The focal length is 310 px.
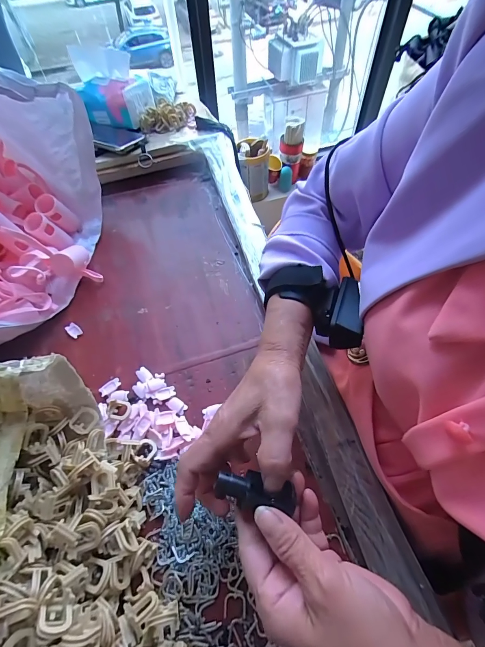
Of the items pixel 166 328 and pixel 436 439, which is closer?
pixel 436 439

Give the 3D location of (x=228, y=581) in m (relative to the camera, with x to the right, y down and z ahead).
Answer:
(-0.012, 0.224, 0.274)

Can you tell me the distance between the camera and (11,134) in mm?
448

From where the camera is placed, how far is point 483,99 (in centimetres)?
15.7

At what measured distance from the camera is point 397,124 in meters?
0.23

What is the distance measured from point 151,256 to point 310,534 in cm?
41.6

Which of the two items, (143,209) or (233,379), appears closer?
(233,379)

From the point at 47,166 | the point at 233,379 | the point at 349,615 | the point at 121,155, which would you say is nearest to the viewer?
the point at 349,615

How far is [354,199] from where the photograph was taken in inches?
10.68

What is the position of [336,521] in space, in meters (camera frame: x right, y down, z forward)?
(0.089, 0.186, 0.295)

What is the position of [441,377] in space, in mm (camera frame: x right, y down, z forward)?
(113, 31, 178)

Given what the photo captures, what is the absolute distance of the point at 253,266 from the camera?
436 millimetres

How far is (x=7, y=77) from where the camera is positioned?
0.38 metres

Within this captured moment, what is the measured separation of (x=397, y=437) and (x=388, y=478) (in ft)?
0.14

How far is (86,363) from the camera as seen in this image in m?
0.38

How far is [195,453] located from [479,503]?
0.17 m

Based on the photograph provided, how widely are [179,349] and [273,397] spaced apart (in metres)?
0.21

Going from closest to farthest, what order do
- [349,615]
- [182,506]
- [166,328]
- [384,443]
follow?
[349,615]
[182,506]
[384,443]
[166,328]

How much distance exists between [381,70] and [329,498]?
149.3cm

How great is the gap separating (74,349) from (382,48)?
4.804 feet

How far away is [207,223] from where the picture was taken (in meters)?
0.51

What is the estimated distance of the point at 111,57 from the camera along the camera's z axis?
56.2 centimetres

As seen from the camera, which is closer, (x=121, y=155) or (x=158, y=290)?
(x=158, y=290)
